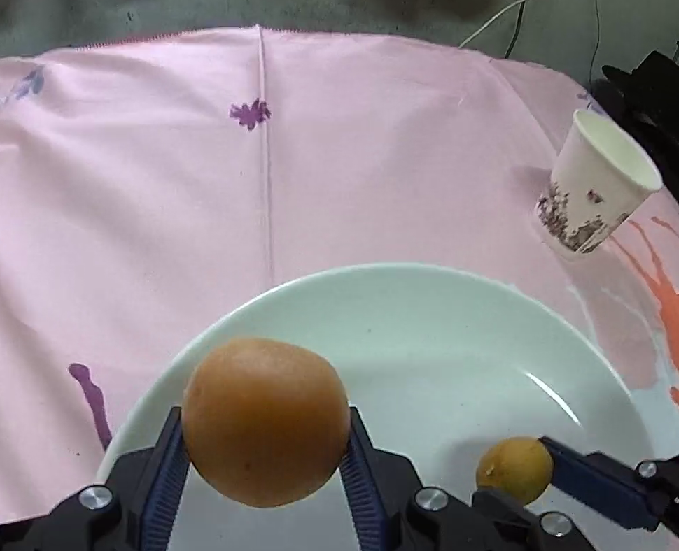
Taking depth into account, the point at (351, 465) and the point at (341, 516) are 6.8 cm apart.
Along the camera's viewing axis, the point at (341, 516) is 14.9 cm out.
Comparing how far the point at (270, 412) and the point at (138, 339) are from the camera, the farther is the point at (138, 339).
The point at (351, 465) sits 9.9 cm from the camera.
Along the camera's viewing axis, the point at (108, 94) is 28.6 cm out.
The camera sees the point at (547, 31) at a depth of 84.3 cm.
The distance from the camera to the point at (469, 85) is 37.5 cm.
